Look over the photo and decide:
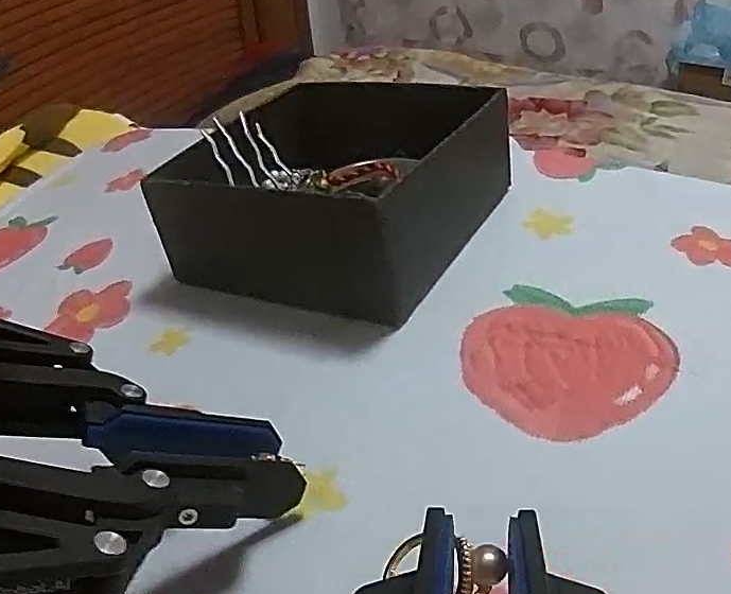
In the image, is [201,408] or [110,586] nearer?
[110,586]

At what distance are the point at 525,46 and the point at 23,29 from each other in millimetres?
1644

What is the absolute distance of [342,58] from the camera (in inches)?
58.34

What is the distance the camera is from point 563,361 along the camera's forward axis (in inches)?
8.84

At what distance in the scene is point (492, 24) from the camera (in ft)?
6.843

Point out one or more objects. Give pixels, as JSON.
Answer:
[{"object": "pearl ring", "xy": [474, 570]}]

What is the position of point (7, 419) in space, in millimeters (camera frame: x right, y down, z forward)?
(-106, 32, 168)

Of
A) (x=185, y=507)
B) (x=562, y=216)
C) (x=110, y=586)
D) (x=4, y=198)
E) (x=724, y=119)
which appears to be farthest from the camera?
(x=724, y=119)

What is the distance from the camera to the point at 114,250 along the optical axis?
362 mm

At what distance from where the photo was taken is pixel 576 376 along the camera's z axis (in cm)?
21.8

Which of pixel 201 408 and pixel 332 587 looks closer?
pixel 332 587

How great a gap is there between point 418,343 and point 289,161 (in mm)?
169

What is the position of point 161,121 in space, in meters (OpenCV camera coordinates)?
(-0.414, -0.353, 1.235)

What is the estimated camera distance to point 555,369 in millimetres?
222

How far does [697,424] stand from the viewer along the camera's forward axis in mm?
188

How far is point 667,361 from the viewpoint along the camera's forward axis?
0.704ft

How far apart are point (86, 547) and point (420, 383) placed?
0.136 meters

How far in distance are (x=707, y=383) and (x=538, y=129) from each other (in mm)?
1020
